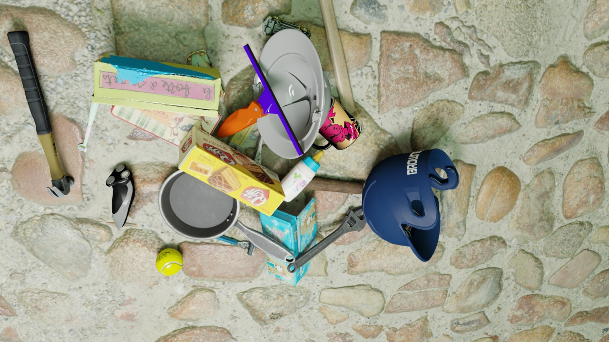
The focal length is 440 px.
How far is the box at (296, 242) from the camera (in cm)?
112.6
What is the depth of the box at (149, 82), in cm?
82.3
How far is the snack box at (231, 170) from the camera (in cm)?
94.1
